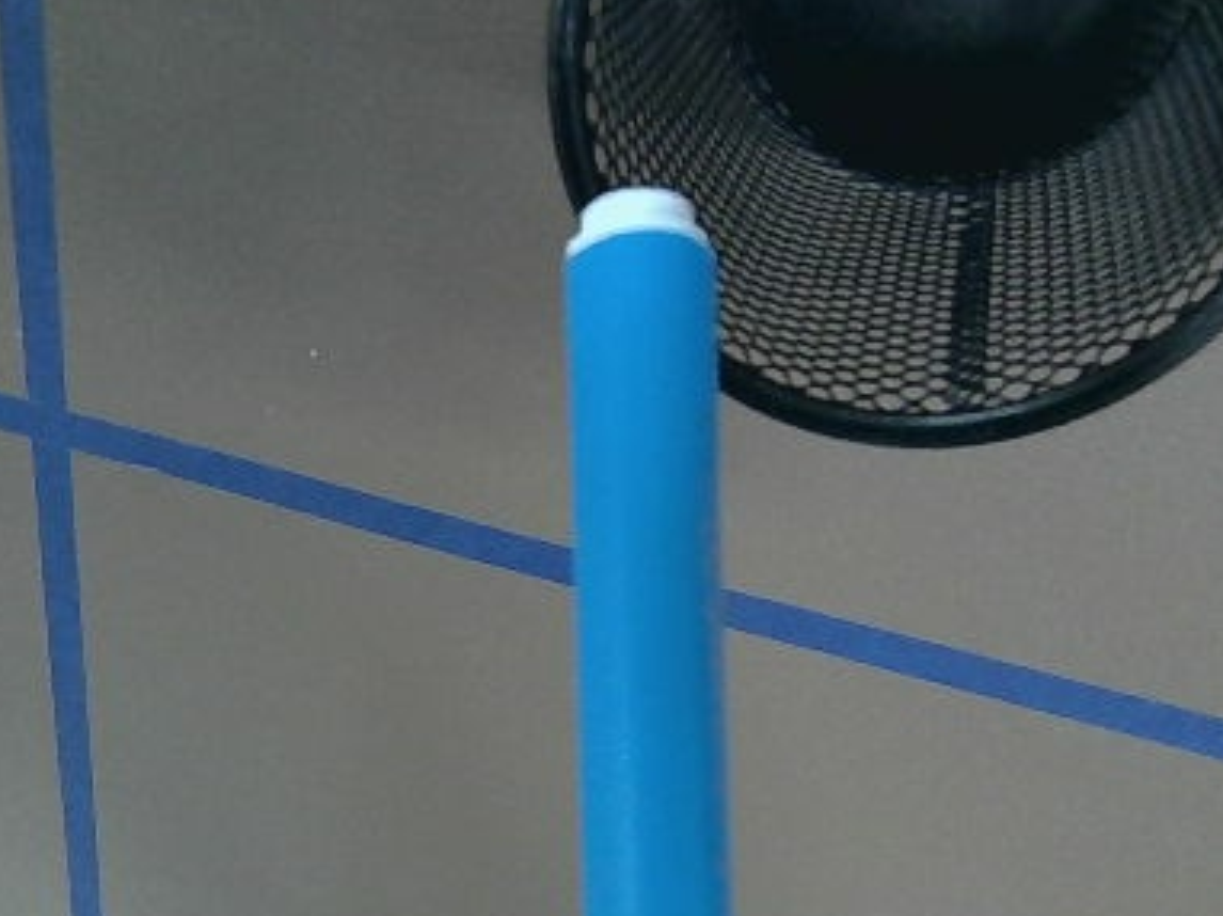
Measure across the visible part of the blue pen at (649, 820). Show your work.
Physical span ≈ 1.4 cm
Edges: (581, 822), (728, 818)
Span in pixels = √((728 - 581)² + (822 - 818)²) = 147 px
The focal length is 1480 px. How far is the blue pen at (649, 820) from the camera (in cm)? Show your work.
Depth = focal length × physical span / span in pixels = 1480 × 1.4 / 147 = 14.1 cm
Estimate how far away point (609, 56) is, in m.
0.19
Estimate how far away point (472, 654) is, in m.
0.36
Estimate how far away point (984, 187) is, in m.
0.26
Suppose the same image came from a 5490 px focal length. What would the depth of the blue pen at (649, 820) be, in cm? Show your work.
Depth = focal length × physical span / span in pixels = 5490 × 1.4 / 147 = 52.3 cm
